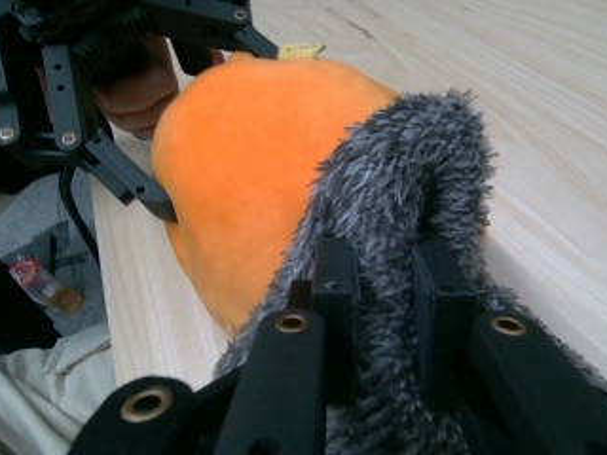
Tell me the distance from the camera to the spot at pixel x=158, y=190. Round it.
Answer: Approximately 16 cm
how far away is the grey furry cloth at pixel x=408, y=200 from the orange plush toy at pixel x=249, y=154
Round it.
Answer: Approximately 7 cm
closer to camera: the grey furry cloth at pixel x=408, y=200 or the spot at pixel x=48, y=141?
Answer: The grey furry cloth at pixel x=408, y=200
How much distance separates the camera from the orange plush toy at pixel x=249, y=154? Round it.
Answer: Approximately 14 cm
